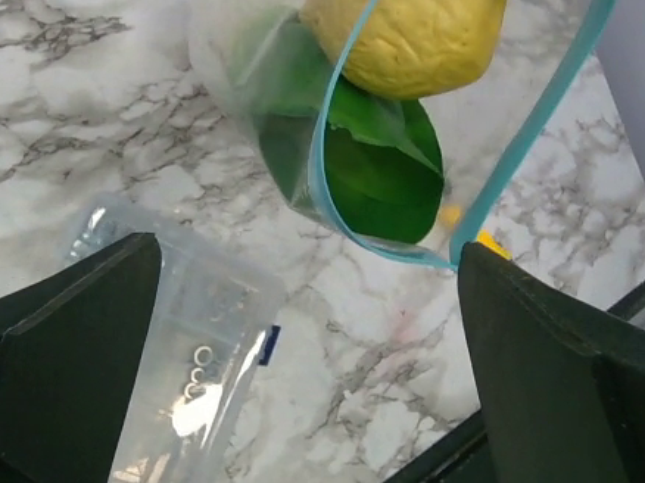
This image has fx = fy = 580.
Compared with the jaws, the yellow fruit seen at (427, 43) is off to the right.
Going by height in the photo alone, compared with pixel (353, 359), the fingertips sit higher.
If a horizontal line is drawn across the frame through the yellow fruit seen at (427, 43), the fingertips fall below it.
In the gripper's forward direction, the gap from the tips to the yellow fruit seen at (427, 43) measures 3.7 in.
